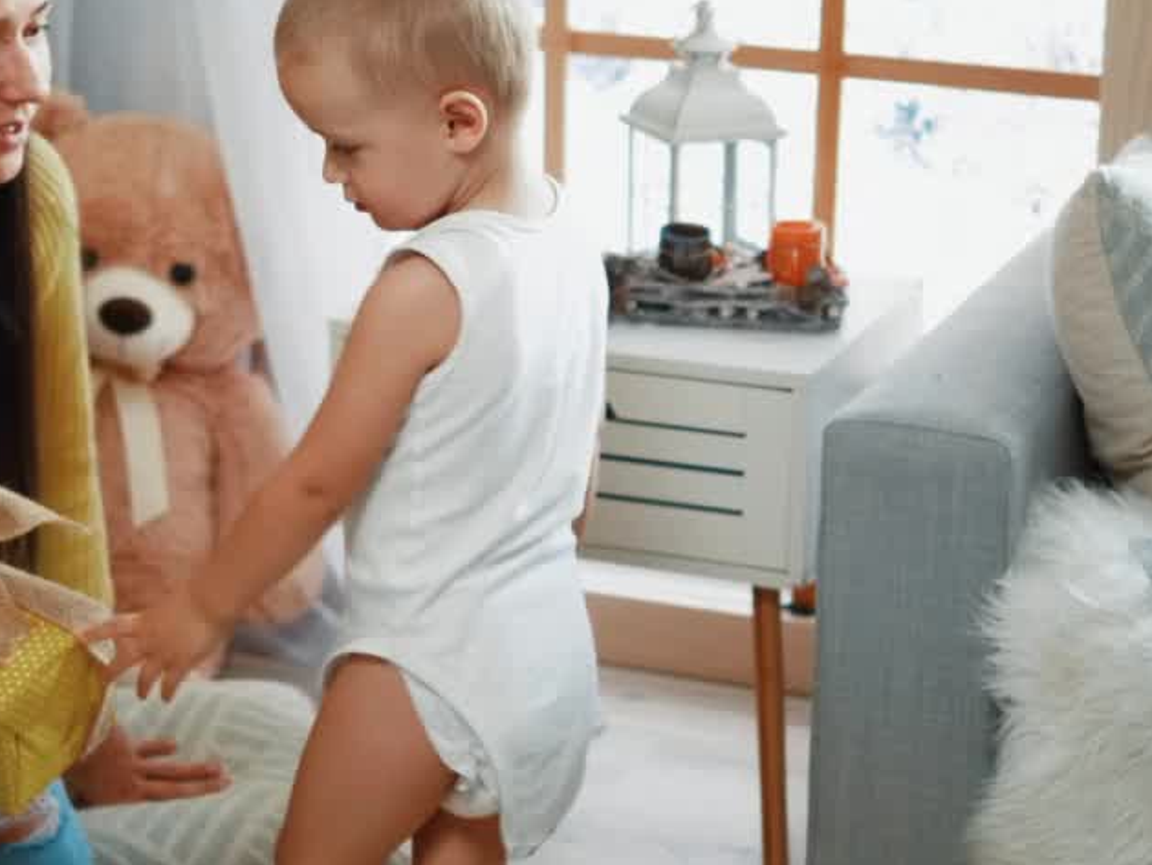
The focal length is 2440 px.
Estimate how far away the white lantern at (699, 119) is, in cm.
251.4
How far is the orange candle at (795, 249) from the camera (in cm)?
251.2
